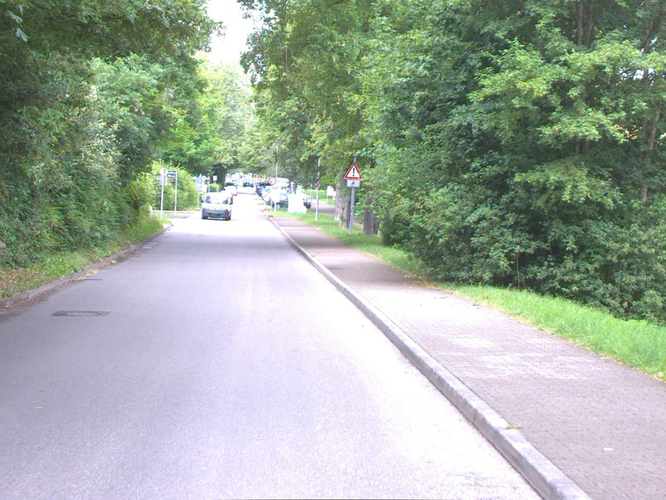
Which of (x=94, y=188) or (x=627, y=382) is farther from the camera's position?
(x=94, y=188)

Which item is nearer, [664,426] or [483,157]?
[664,426]

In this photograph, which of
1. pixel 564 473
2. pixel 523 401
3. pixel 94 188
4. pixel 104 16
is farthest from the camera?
pixel 94 188

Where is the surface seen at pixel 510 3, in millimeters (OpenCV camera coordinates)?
(3413, -4694, 27362)

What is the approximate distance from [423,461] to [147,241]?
40104 millimetres

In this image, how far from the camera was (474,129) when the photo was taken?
2767 centimetres

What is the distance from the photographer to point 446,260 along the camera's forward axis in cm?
3058

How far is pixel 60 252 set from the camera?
31.7 metres

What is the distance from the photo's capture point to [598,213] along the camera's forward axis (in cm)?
2723

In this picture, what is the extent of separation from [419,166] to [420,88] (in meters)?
2.14

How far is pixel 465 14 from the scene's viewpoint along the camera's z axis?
93.7 feet

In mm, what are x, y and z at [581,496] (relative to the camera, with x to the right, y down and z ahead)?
(1299, 1277, 7466)

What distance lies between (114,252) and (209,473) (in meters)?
29.8

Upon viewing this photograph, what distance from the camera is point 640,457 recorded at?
28.5 feet

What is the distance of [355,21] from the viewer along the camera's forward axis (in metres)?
47.1

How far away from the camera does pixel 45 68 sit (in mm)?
22940

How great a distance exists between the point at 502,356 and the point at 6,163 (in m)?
10.2

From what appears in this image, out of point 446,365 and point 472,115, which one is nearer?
point 446,365

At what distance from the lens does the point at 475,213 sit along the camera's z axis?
2825 centimetres

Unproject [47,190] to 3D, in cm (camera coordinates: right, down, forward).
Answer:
(-569, -118, 2840)

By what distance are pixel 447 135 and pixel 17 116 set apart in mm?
9929

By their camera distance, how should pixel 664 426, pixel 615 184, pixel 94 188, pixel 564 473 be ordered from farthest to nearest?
1. pixel 94 188
2. pixel 615 184
3. pixel 664 426
4. pixel 564 473

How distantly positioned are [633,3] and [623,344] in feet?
54.5
